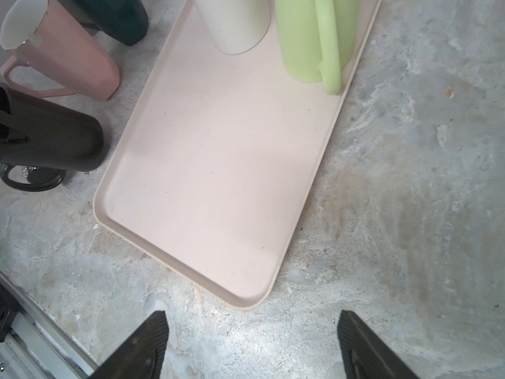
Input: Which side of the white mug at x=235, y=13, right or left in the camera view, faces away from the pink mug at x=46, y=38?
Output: right
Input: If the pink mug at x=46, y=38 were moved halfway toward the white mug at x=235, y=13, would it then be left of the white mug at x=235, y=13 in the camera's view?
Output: yes
